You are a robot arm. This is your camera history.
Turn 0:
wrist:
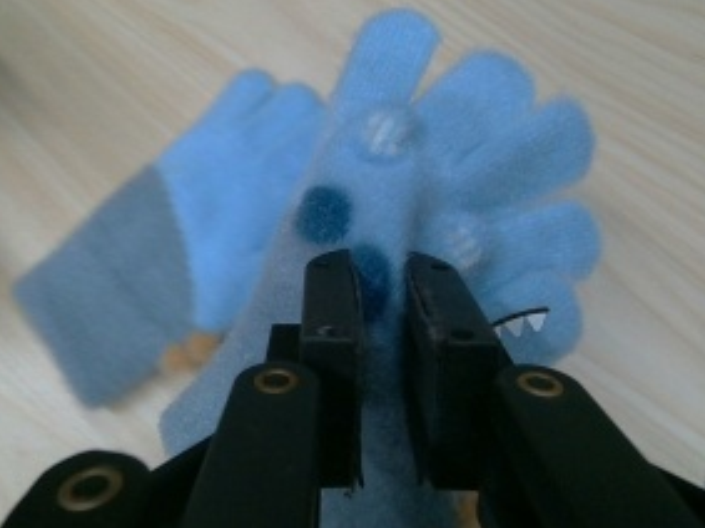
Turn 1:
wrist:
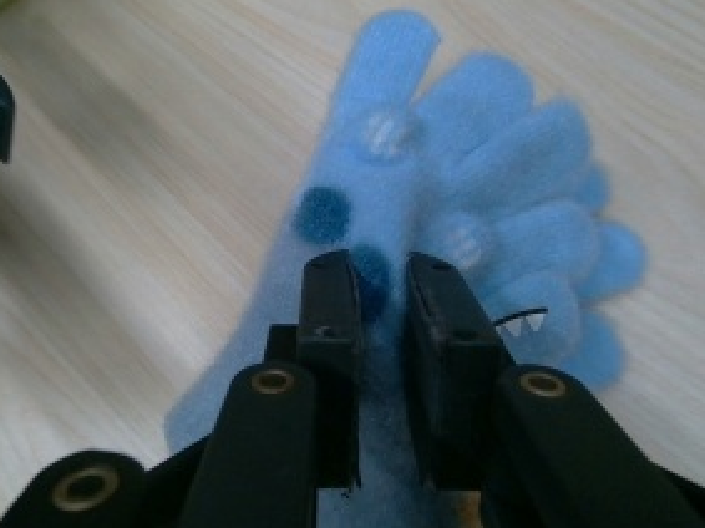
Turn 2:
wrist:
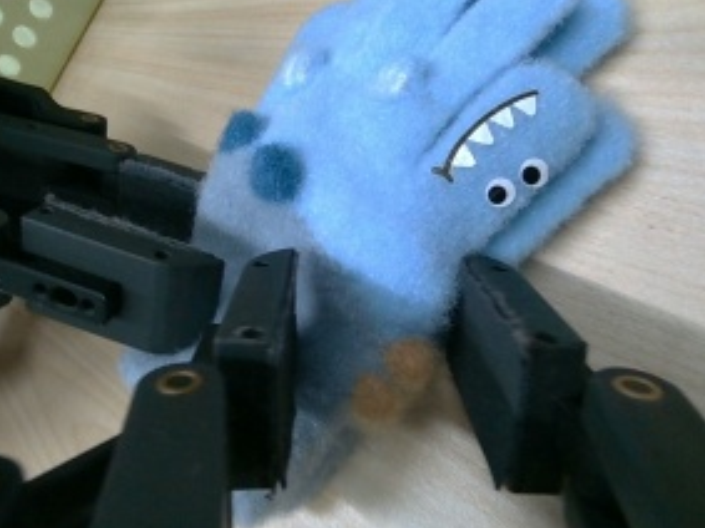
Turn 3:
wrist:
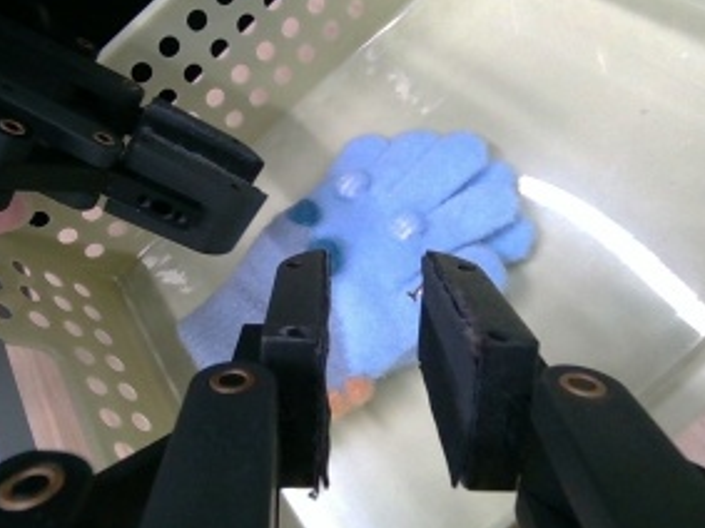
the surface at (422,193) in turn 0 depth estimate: 0.096 meters
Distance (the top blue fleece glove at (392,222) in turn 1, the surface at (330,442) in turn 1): 0.037 meters
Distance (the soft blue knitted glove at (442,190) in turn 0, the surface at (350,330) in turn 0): 0.039 meters
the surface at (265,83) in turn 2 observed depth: 0.170 meters
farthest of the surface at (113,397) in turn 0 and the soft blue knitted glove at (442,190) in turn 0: The surface at (113,397) in turn 0
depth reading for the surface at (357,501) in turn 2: 0.113 meters
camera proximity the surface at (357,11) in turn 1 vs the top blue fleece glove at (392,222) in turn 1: The top blue fleece glove at (392,222) in turn 1
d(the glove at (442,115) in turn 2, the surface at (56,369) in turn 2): 0.156 meters
